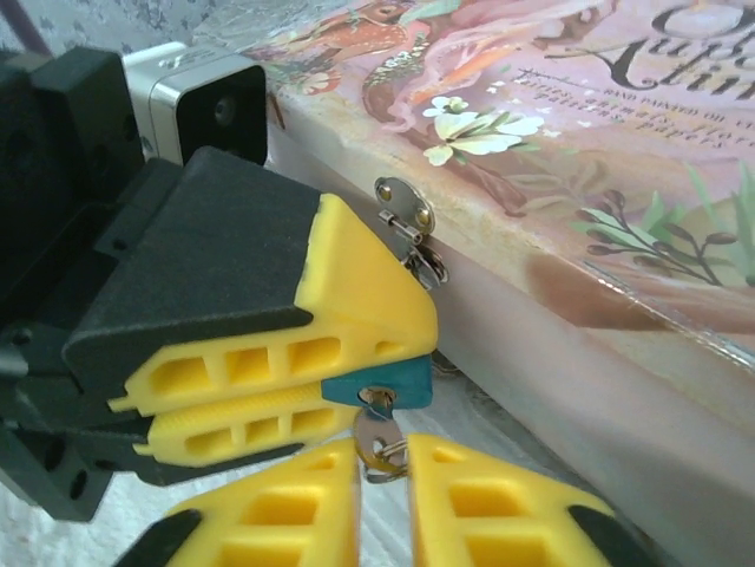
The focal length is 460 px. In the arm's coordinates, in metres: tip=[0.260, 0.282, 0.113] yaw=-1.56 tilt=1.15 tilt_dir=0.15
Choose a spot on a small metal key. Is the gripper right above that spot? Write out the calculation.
Small metal key: at (378, 435)
Going straight down, the gripper lands at: (384, 458)
Gap right in the picture ≈ -0.001 m
Gap up in the picture ≈ 0.004 m
Picture right, in the arm's axes = (cos(yaw), sin(yaw)) = (cos(-1.56), sin(-1.56)) = (0.011, -1.000)
Picture up, in the arm's axes = (-sin(yaw), cos(yaw)) = (1.000, 0.011)
Move = gap right × picture right + gap up × picture up = -0.001 × (0.011, -1.000) + 0.004 × (1.000, 0.011) = (0.004, 0.001) m
Goal = tip + move = (0.260, 0.282) + (0.004, 0.001) = (0.264, 0.283) m
Distance to move = √(0.004² + 0.001²) = 0.004 m
Lined up (within 0.02 m)? 0.004 < 0.02, so yes
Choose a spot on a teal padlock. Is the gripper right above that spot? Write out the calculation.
Teal padlock: at (380, 383)
Going straight down, the gripper lands at: (384, 458)
Gap right in the picture ≈ 0.000 m
Gap up in the picture ≈ 0.015 m
Picture right, in the arm's axes = (cos(yaw), sin(yaw)) = (cos(-1.56), sin(-1.56)) = (0.011, -1.000)
Picture up, in the arm's axes = (-sin(yaw), cos(yaw)) = (1.000, 0.011)
Move = gap right × picture right + gap up × picture up = 0.000 × (0.011, -1.000) + 0.015 × (1.000, 0.011) = (0.015, 0.000) m
Goal = tip + move = (0.260, 0.282) + (0.015, 0.000) = (0.275, 0.282) m
Distance to move = √(0.015² + 0.000²) = 0.015 m
Lined up (within 0.02 m)? 0.015 < 0.02, so yes
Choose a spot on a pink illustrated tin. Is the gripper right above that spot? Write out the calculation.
Pink illustrated tin: at (566, 130)
Going straight down, the gripper lands at: (384, 458)
Gap right in the picture ≈ 0.055 m
Gap up in the picture ≈ 0.074 m
Picture right, in the arm's axes = (cos(yaw), sin(yaw)) = (cos(-1.56), sin(-1.56)) = (0.011, -1.000)
Picture up, in the arm's axes = (-sin(yaw), cos(yaw)) = (1.000, 0.011)
Move = gap right × picture right + gap up × picture up = 0.055 × (0.011, -1.000) + 0.074 × (1.000, 0.011) = (0.075, -0.054) m
Goal = tip + move = (0.260, 0.282) + (0.075, -0.054) = (0.335, 0.228) m
Distance to move = √(0.075² + (-0.054)²) = 0.092 m
Lined up (within 0.02 m)? 0.092 ≥ 0.02, so no
